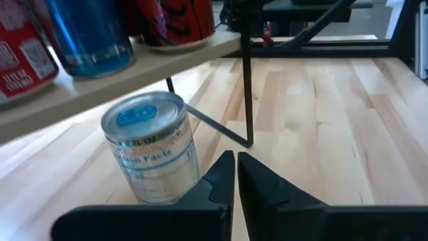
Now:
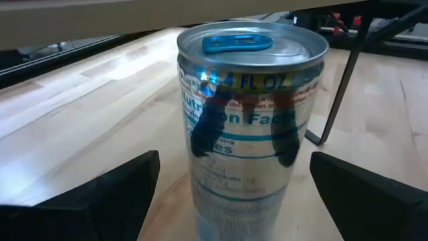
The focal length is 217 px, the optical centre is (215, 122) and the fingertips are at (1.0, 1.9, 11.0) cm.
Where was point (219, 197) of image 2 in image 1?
[150, 203]
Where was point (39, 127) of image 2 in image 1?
[13, 180]
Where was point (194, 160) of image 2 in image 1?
[129, 184]
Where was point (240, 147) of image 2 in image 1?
[146, 174]
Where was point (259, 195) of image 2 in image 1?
[173, 196]
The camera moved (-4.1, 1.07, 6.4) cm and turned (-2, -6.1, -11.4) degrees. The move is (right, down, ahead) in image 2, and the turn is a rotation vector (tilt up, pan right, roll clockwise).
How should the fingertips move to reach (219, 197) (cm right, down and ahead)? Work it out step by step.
Same point in image 1: (150, 203)
Lens distortion: small
With the camera's turn undone = (150, 203) rotated by (2, 6.1, 11.4) degrees = (162, 181)
Disparity in x = 162 - 219 = -57 px
Pixels from centre = 162 - 215 = -53 px
Depth = (focal length * move right - pixels from centre * move ahead) / disparity = (217 * (-4.1) - (-53) * 6.4) / (-57) = (-889.7 - (-339.2)) / (-57) = -550.5 / (-57) = 9.7 cm
Right of the camera = (x - centre x) * depth / focal length = (219 - 215) * 9.7 / 217 = 0.2 cm
Down from the camera = (y - centre y) * depth / focal length = (197 - 122) * 9.7 / 217 = 3.4 cm
Offset = (right, down, depth) - fingertips = (0.2, 3.4, 9.7) - (1.0, 1.9, 11.0) = (-0.8, 1.5, -1.3) cm
Is that point where the fingertips would close? yes
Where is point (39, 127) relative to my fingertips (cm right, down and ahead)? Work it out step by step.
Same point in image 1: (13, 180)
Lens distortion: small
With the camera's turn undone = (13, 180) rotated by (2, 6.1, 11.4) degrees = (47, 132)
Disparity in x = 47 - 39 = 8 px, too small to triangulate
Depth by eye ~ 25.1 cm
Right of the camera ~ -20.7 cm
Down from the camera ~ 0.6 cm
Offset = (right, down, depth) - fingertips = (-20.7, 0.6, 25.1) - (1.0, 1.9, 11.0) = (-21.7, -1.3, 14.1) cm
Is that point where the fingertips would close? no
